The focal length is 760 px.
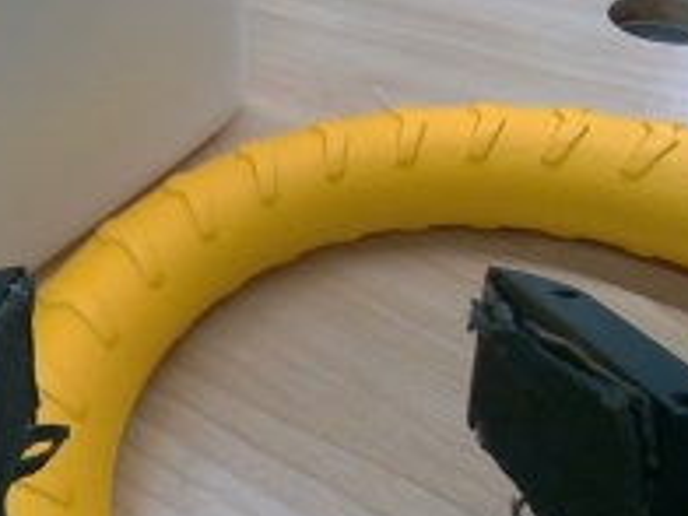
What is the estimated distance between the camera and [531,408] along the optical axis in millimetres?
93

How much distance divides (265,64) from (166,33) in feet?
0.36

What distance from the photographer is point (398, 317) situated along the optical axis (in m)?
0.25

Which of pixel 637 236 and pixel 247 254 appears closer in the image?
pixel 247 254

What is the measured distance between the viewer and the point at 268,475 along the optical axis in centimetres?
20.8

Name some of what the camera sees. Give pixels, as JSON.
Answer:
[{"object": "ring", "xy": [538, 163]}]

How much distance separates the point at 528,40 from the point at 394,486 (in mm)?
245

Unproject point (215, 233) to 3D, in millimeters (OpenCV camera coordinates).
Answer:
(-38, -7, 225)

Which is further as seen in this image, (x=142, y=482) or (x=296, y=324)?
(x=296, y=324)

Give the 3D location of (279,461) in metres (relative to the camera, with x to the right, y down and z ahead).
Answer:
(-0.018, 0.057, 0.211)

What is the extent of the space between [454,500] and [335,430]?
1.43 inches

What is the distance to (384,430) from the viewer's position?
0.22 metres

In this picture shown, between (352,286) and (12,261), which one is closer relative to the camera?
(12,261)

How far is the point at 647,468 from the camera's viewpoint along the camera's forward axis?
7.6 centimetres

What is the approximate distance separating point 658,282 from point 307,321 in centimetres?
11.3

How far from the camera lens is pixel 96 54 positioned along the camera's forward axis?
229 millimetres

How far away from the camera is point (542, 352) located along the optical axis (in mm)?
91

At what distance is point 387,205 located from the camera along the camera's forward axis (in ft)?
0.83
